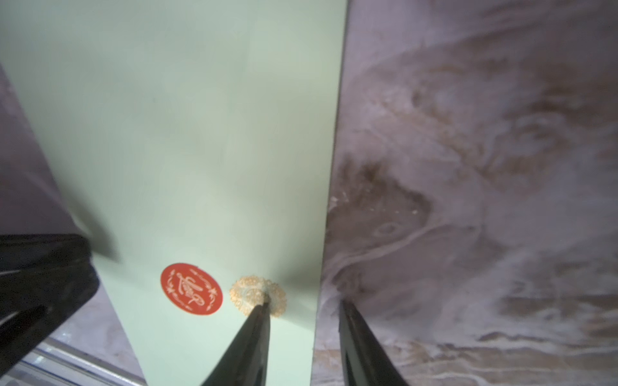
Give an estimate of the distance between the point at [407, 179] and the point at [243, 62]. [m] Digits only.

0.06

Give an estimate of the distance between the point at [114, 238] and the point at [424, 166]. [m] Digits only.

0.13

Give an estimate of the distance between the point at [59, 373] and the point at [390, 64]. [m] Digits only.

0.28

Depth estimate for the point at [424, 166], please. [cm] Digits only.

7

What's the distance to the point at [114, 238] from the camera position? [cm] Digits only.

10

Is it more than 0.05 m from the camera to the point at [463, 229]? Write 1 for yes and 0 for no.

1

